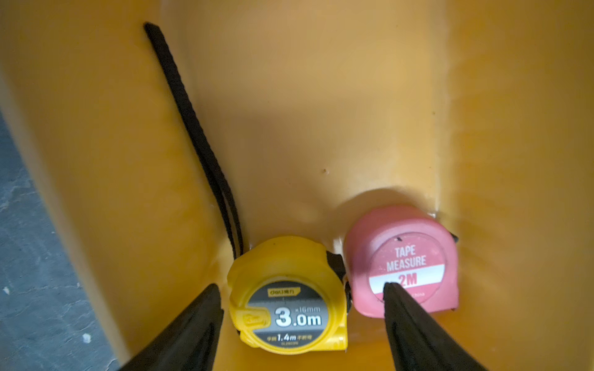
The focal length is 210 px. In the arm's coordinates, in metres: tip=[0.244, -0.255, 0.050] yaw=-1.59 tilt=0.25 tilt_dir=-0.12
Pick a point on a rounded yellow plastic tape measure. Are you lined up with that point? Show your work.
Rounded yellow plastic tape measure: pixel (287, 308)
Spot straight below the gripper: (300, 294)
Gap right in the picture: about -0.006 m
Gap up in the picture: about -0.007 m
Picture right, in the arm's axes = (cos(yaw), sin(yaw)) = (cos(-1.59), sin(-1.59)) = (-0.019, -1.000)
Picture up, in the arm's axes = (-sin(yaw), cos(yaw)) = (1.000, -0.019)
Move = gap right * picture right + gap up * picture up = -0.006 * (-0.019, -1.000) + (-0.007) * (1.000, -0.019) = (-0.007, 0.006) m
New position = tip + move = (0.244, -0.255) + (-0.007, 0.006) = (0.237, -0.249) m
Distance to move = sqrt((-0.007)^2 + 0.006^2) = 0.009 m
Lined up (within 0.02 m)? 0.009 < 0.02, so yes
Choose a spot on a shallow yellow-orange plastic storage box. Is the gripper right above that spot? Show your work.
Shallow yellow-orange plastic storage box: pixel (362, 104)
Spot straight below the gripper: (300, 294)
Gap right in the picture: about 0.033 m
Gap up in the picture: about 0.083 m
Picture right, in the arm's axes = (cos(yaw), sin(yaw)) = (cos(-1.59), sin(-1.59)) = (-0.019, -1.000)
Picture up, in the arm's axes = (-sin(yaw), cos(yaw)) = (1.000, -0.019)
Move = gap right * picture right + gap up * picture up = 0.033 * (-0.019, -1.000) + 0.083 * (1.000, -0.019) = (0.082, -0.035) m
New position = tip + move = (0.244, -0.255) + (0.082, -0.035) = (0.326, -0.290) m
Distance to move = sqrt(0.082^2 + (-0.035)^2) = 0.089 m
Lined up (within 0.02 m)? 0.089 >= 0.02, so no
